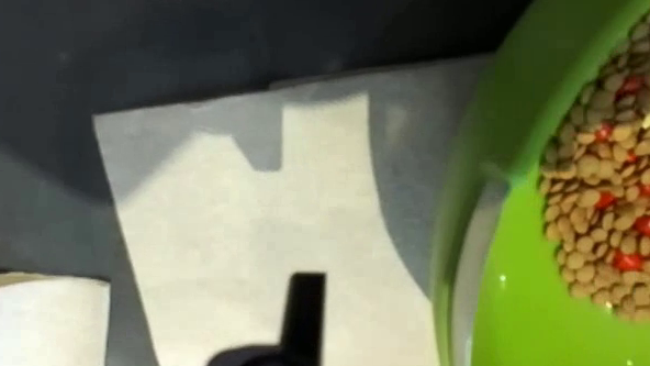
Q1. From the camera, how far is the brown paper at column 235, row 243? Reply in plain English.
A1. It's about 23 centimeters away.

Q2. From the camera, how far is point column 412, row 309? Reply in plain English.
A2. It's about 25 centimeters away.

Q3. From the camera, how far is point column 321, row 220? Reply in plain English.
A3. It's about 23 centimeters away.

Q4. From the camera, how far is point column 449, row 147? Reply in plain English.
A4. It's about 23 centimeters away.

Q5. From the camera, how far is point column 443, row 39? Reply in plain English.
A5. It's about 22 centimeters away.

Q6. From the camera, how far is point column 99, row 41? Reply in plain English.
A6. It's about 21 centimeters away.

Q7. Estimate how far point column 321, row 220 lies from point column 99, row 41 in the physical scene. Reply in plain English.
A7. Roughly 8 centimeters.

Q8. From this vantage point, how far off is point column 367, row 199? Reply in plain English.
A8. Approximately 23 centimeters.

